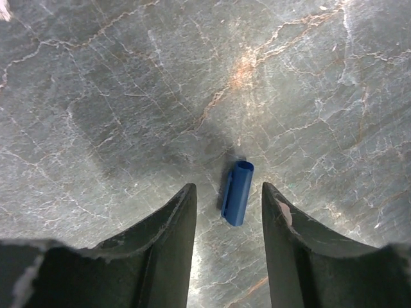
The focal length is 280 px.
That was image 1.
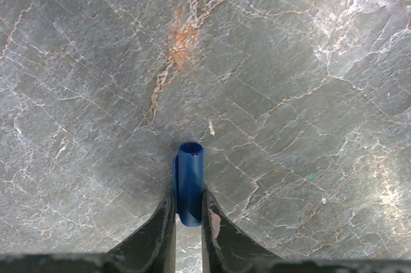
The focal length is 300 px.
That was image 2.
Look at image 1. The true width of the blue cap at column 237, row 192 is 1.4 centimetres.
